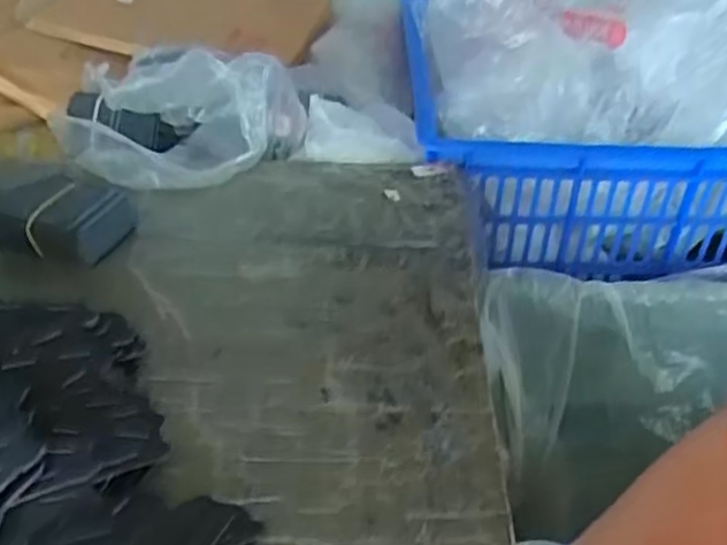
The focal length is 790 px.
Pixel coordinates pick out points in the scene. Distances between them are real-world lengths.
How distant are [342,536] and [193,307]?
23.4 centimetres

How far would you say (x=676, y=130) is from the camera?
33.38 inches

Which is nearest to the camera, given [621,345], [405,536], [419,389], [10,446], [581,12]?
[10,446]

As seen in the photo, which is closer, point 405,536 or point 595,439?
point 405,536

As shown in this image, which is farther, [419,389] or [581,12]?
[581,12]

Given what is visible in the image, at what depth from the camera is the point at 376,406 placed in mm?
530

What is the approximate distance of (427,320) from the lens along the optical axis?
23.84 inches

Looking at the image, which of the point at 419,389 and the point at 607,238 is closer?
the point at 419,389

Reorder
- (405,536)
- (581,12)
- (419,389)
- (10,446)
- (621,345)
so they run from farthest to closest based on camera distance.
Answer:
1. (581,12)
2. (621,345)
3. (419,389)
4. (405,536)
5. (10,446)

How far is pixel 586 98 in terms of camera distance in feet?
2.692

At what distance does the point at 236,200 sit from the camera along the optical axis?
2.374ft

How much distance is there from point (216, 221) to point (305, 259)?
0.100 metres

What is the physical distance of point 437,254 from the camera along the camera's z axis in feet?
2.184

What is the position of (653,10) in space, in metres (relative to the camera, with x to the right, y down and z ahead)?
(0.305, -0.276, 0.853)

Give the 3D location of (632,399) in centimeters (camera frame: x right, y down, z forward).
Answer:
(27.7, 13.1, 83.5)

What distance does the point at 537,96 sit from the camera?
81.0 centimetres

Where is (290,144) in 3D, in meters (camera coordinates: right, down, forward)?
(-0.074, -0.129, 0.794)

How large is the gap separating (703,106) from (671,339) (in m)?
0.246

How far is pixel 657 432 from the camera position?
2.745 feet

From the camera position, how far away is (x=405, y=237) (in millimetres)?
684

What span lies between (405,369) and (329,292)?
0.106m

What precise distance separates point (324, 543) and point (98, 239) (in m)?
0.337

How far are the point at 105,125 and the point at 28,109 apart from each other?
18.0cm
